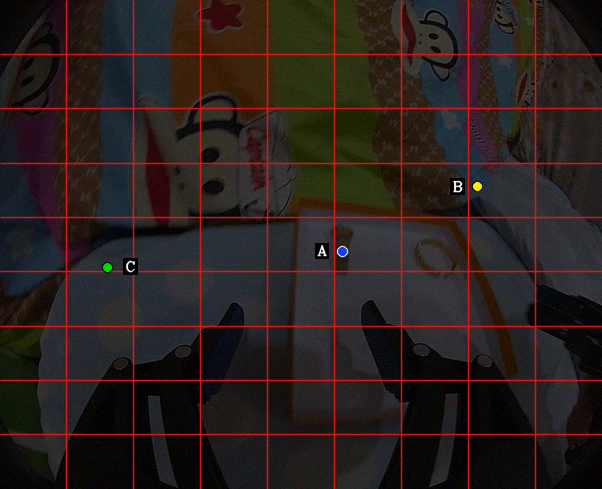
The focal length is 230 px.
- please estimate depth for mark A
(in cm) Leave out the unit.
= 22.2
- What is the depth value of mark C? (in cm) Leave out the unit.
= 18.1
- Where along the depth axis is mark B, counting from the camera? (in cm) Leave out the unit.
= 32.2
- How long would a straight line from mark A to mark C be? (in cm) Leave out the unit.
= 24.8
